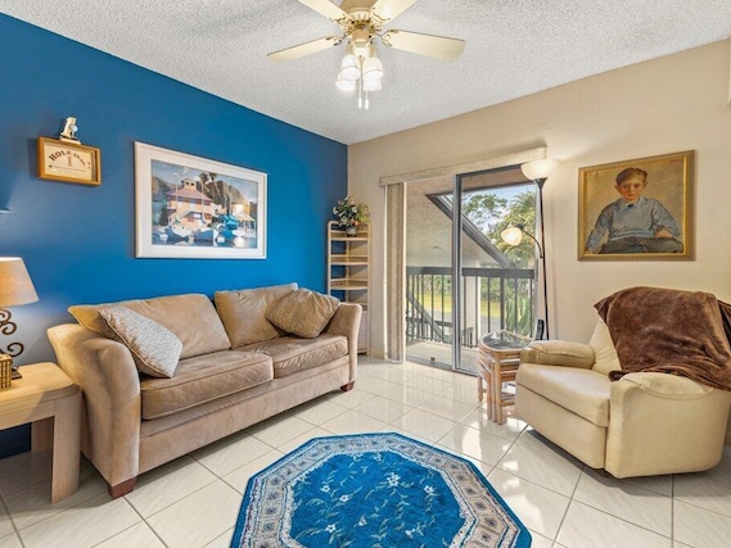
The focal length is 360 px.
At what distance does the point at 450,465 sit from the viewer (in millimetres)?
2020

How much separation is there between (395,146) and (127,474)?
3.61 metres

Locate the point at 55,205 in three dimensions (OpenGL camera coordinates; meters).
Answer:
(-1.95, 0.43, -2.18)

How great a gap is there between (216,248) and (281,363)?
4.09 ft

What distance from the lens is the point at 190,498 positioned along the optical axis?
1724mm

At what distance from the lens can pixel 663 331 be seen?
7.14ft

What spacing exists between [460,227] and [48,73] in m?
3.38

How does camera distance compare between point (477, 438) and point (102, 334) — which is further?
point (477, 438)

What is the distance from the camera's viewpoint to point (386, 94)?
119 inches

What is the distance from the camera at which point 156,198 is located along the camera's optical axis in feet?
8.67

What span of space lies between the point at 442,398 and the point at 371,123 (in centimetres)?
275

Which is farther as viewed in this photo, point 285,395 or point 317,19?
point 285,395

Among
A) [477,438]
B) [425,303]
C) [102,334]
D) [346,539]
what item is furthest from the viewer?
[425,303]

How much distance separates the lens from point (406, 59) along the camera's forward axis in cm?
249

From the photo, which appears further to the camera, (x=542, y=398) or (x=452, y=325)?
(x=452, y=325)

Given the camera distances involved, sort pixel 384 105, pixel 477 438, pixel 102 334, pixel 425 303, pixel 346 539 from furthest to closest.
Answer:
pixel 425 303 > pixel 384 105 > pixel 477 438 > pixel 102 334 > pixel 346 539

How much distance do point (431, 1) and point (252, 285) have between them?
8.49 ft

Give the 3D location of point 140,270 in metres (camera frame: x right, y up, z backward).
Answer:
(-1.68, 0.03, -2.61)

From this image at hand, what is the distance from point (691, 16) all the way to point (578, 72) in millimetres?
686

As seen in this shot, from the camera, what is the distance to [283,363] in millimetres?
2483

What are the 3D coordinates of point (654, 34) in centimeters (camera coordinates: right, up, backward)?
(177, 148, -226)

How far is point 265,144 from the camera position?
3442mm

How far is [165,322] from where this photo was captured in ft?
7.94
